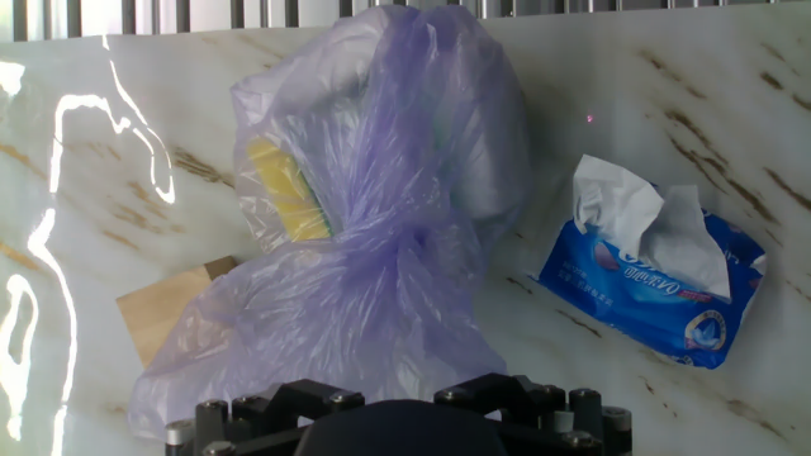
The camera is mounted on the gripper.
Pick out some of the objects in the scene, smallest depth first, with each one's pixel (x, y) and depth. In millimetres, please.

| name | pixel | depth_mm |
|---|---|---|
| purple plastic bag | [406, 128] | 296 |
| yellow sponge | [300, 213] | 342 |
| brown wooden block | [150, 313] | 364 |
| blue tissue pack | [687, 324] | 373 |

